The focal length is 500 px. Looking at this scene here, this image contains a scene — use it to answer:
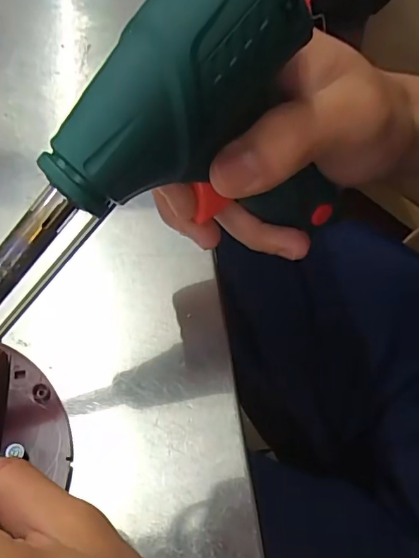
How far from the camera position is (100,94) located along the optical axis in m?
0.157

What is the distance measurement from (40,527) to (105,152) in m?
0.117

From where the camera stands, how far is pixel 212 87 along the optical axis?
0.502 feet

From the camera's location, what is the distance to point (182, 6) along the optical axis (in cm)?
15.0

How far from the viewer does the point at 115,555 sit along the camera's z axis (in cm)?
14.0

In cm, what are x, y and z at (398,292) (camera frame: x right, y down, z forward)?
(15.5, 1.6, 43.5)

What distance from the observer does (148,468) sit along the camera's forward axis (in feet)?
1.379

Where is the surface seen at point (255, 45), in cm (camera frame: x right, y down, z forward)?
(1.2, -6.4, 15.3)

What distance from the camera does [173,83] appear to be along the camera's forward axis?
149 mm

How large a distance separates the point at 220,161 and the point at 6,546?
0.447 ft

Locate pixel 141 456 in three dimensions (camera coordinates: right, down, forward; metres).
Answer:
(-0.064, 0.166, 0.436)

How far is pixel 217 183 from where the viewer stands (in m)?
0.179

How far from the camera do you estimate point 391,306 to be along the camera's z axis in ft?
1.392

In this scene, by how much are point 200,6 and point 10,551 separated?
6.06 inches

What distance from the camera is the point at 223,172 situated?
17.8 cm
